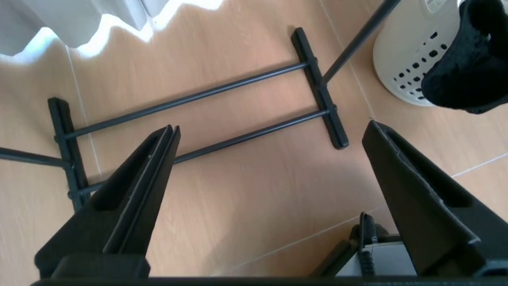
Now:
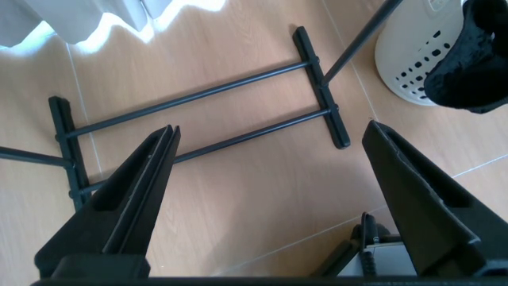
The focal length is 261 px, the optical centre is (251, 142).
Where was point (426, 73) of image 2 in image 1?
[424, 74]
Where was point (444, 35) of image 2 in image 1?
[441, 36]
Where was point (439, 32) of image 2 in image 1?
[436, 33]
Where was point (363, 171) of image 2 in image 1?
[362, 172]
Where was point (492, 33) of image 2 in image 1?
[488, 34]
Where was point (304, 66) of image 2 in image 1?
[302, 67]
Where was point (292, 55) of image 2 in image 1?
[291, 56]
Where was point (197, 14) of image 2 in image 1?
[195, 14]
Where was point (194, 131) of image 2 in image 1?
[193, 131]
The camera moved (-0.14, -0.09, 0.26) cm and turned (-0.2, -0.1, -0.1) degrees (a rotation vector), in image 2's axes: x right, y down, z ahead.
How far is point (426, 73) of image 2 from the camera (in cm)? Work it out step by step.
Same point in image 1: (424, 74)
Lens distortion: small
With the camera's turn undone = (424, 74) rotated by (0.2, 0.1, 0.1) degrees = (425, 73)
Disparity in x = 425 - 426 = -1 px, too small to triangulate
Depth ≈ 66.2 cm
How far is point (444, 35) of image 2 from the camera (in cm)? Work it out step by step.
Same point in image 1: (441, 36)
Lens distortion: small
With the camera's turn undone = (441, 36) rotated by (0.2, 0.1, 0.1) degrees = (442, 35)
Disparity in x = 442 - 444 = -2 px, too small to triangulate
Depth ≈ 54.7 cm
